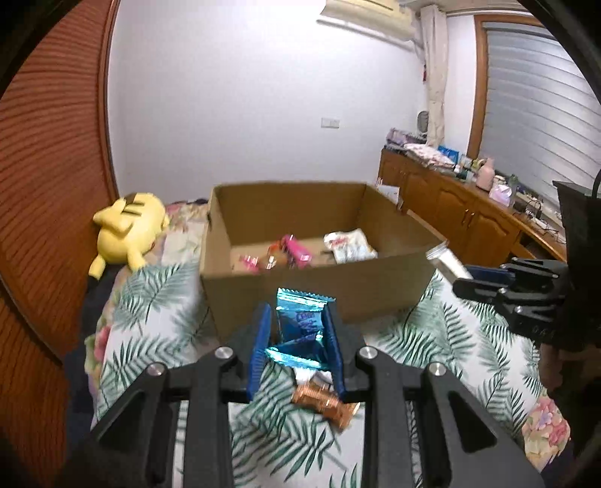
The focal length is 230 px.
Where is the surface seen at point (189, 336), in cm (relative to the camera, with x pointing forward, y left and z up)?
(26.5, 14.5, -11.7)

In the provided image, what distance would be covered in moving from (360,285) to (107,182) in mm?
1081

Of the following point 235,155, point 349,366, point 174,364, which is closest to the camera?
point 349,366

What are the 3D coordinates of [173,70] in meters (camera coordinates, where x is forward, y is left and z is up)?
(1.209, 0.995, 1.420)

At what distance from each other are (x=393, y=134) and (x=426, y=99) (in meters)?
0.607

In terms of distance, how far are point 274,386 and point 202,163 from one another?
194.9 centimetres

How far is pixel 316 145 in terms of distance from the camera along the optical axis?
1947mm

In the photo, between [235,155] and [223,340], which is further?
[235,155]

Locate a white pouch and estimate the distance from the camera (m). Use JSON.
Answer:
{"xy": [349, 244], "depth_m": 0.424}

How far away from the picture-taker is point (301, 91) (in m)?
1.619

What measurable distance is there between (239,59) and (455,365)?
2.113 meters

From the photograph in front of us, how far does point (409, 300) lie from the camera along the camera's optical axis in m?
0.324

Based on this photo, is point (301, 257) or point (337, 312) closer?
point (337, 312)

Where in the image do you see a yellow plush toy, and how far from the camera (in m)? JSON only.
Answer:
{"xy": [128, 229], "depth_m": 0.675}

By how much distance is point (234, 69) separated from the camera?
1374mm

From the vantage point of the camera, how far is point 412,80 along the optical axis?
168.8cm

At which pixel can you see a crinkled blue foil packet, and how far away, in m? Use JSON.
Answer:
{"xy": [301, 327], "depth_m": 0.129}

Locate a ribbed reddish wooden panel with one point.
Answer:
(49, 188)

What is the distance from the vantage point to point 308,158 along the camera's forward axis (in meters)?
2.007

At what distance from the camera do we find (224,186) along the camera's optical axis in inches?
14.99

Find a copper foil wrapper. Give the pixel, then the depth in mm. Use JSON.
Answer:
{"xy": [323, 404], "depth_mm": 199}

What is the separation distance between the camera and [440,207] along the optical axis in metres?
1.495
